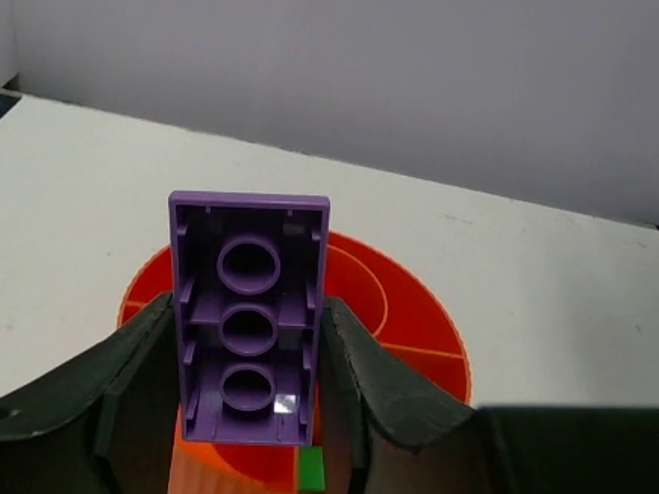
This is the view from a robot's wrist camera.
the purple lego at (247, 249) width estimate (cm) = 3.0
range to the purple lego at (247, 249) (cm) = 12.8
